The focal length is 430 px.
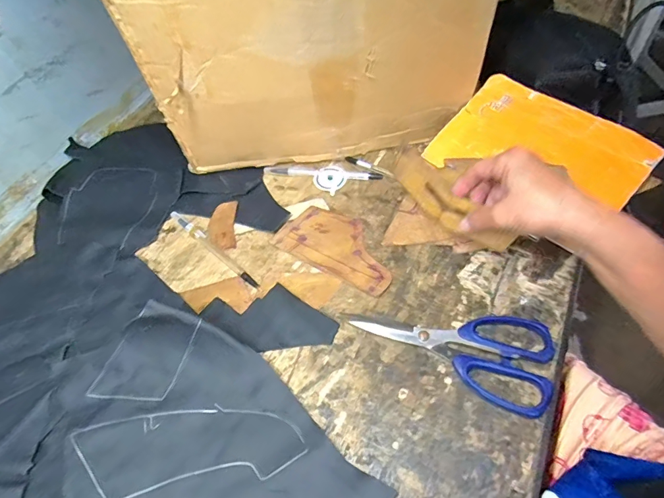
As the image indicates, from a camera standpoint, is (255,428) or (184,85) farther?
(184,85)

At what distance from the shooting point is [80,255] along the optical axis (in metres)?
0.48

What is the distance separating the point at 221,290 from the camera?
1.463ft

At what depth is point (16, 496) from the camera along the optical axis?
1.136ft

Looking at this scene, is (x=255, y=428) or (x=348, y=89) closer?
(x=255, y=428)

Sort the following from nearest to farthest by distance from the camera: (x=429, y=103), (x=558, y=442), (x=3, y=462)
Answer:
(x=3, y=462), (x=558, y=442), (x=429, y=103)

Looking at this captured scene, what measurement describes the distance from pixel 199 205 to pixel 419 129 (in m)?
0.28

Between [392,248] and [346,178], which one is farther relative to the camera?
[346,178]

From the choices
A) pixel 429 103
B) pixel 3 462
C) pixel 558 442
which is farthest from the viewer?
pixel 429 103

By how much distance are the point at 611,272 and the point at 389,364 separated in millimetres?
196

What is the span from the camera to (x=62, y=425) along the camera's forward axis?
14.74 inches

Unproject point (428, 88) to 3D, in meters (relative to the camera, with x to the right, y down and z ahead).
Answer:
(0.108, -0.180, 0.480)

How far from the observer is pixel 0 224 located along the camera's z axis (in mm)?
532

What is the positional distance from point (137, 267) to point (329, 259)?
0.702ft

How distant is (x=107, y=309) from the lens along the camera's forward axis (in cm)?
44.1

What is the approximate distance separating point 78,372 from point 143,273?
118 mm

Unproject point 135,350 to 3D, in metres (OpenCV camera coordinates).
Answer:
(-0.184, 0.095, 0.400)

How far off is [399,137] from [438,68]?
95 mm

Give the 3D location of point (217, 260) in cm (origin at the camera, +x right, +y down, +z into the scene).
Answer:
(-12.6, 1.3, 46.8)

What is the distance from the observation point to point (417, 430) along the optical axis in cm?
35.4

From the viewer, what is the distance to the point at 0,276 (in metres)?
0.48

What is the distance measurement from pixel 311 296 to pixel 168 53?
0.26 meters

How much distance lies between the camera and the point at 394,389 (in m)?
0.38
